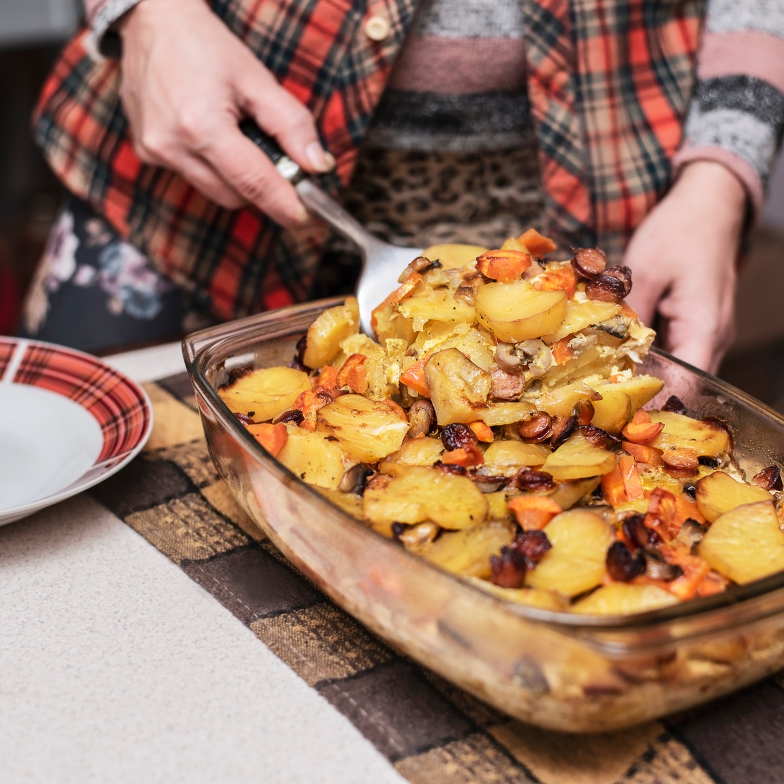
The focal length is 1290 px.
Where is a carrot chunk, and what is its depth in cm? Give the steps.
Pixel: (503, 264)
Edges: (477, 266), (530, 262)
Apparent size = sqrt((530 - 477)^2 + (266 - 262)^2) = 53 px
Actual size: about 3.3 cm
Distance from the camera = focal length * actual size / apparent size = 1290 * 3.3 / 53 = 80.3 cm
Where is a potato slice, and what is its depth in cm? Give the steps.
Pixel: (426, 499)
Edges: (364, 496), (486, 502)
Apparent size = sqrt((486 - 364)^2 + (502 - 496)^2) = 122 px
Actual size: about 6.7 cm
Distance from the camera = focal length * actual size / apparent size = 1290 * 6.7 / 122 = 70.8 cm
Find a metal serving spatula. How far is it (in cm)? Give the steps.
Pixel: (345, 226)
Edges: (247, 119), (392, 290)
Apparent size = sqrt((392 - 247)^2 + (290 - 119)^2) = 224 px
Actual size: about 16.1 cm
Distance from the camera = focal length * actual size / apparent size = 1290 * 16.1 / 224 = 92.7 cm
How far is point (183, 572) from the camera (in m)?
0.764
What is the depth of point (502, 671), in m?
0.632
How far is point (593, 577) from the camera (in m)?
0.672
